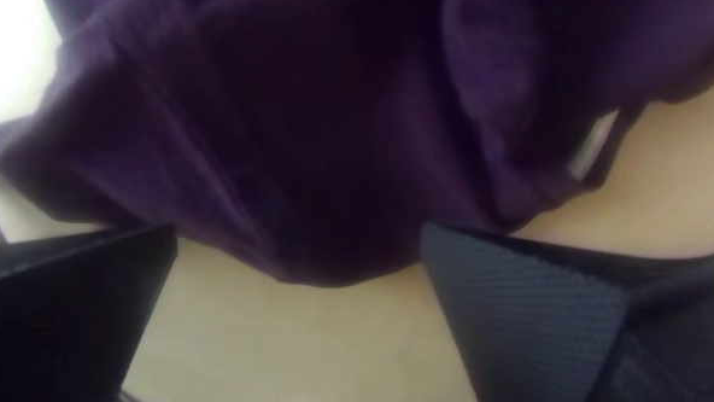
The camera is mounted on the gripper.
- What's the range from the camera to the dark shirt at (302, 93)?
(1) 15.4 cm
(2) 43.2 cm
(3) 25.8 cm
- (1)
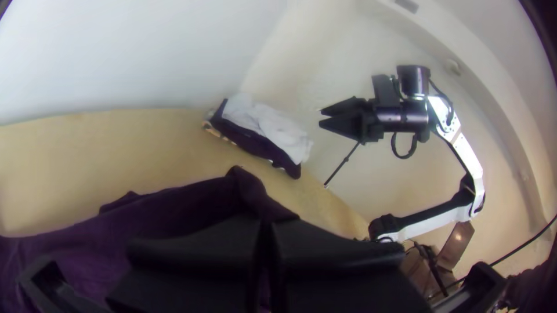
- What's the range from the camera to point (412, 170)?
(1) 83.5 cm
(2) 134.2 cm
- (2)
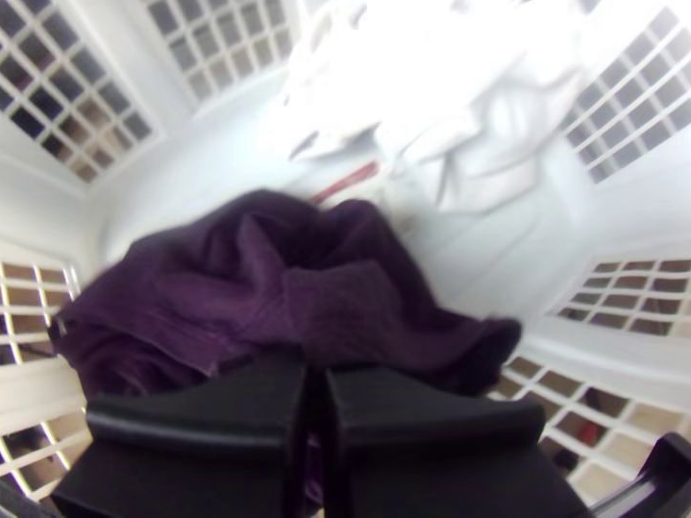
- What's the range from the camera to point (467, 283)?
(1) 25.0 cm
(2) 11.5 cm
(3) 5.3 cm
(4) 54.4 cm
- (1)
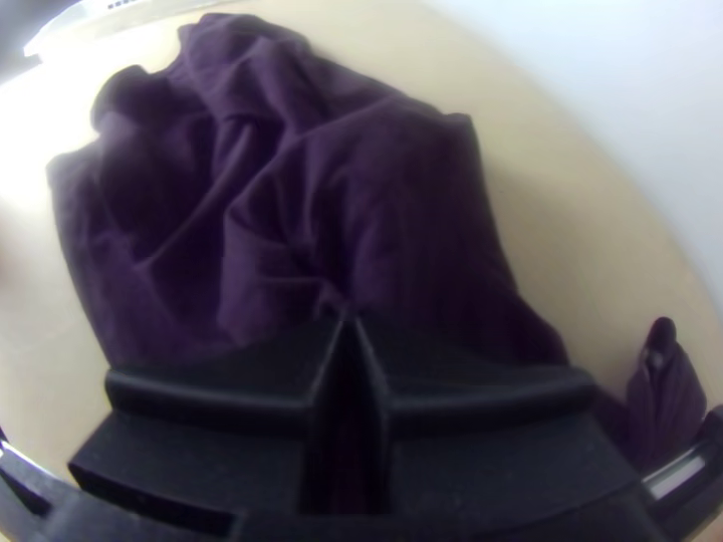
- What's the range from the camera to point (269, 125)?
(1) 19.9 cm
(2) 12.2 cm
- (1)
